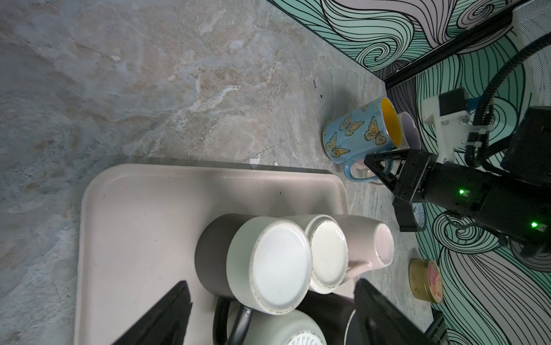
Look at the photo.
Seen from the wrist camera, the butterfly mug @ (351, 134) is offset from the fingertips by 14.4cm to the right.
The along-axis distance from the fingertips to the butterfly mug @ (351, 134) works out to 26.9cm.
